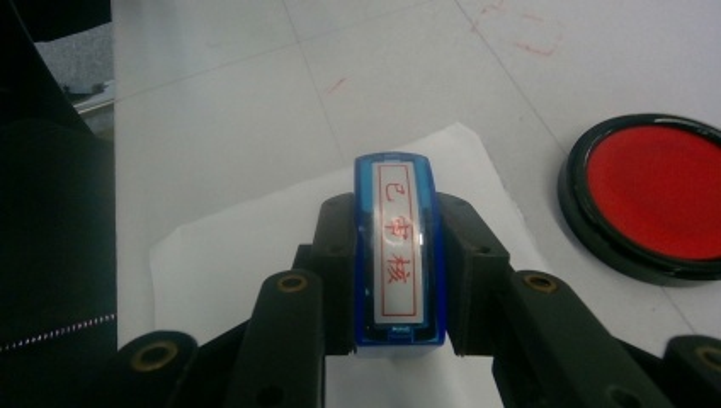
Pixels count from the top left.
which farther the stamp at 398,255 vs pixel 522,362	stamp at 398,255
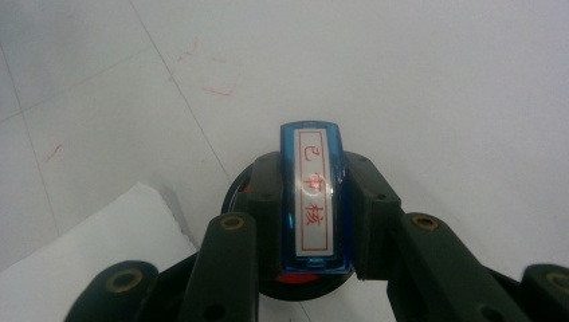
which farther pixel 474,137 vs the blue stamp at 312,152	pixel 474,137
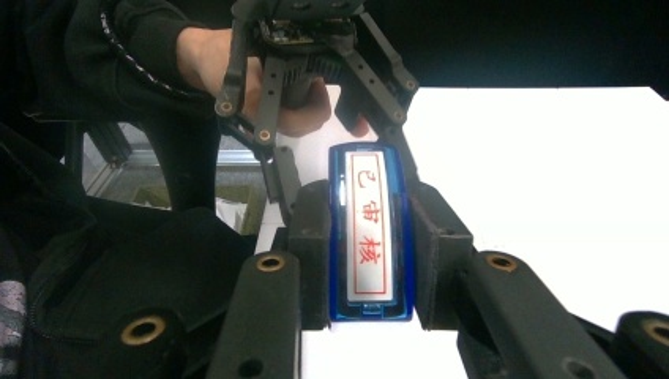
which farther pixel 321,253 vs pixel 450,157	pixel 450,157
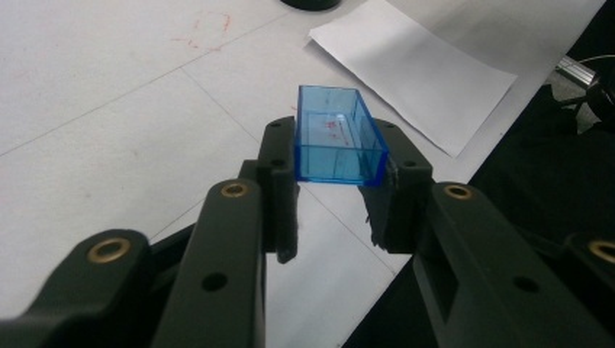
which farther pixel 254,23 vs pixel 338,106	pixel 254,23
